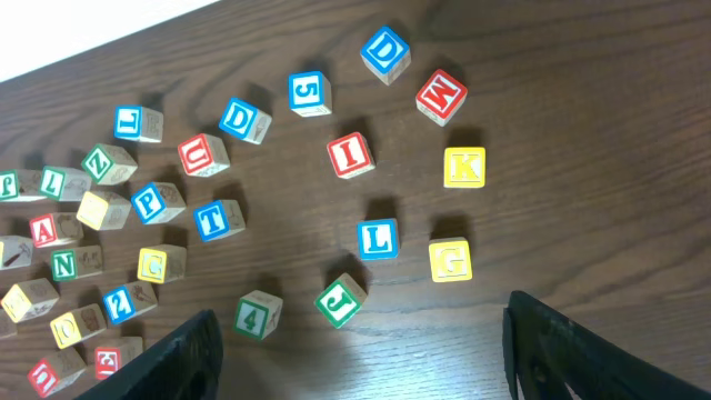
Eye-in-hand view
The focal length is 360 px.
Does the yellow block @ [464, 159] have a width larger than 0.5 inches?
yes
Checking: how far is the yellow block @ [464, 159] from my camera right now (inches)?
Maybe 10.9 inches.
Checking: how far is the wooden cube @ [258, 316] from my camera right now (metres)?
0.312 metres.
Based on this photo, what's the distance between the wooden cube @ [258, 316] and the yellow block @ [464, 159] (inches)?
Just about 8.5 inches.
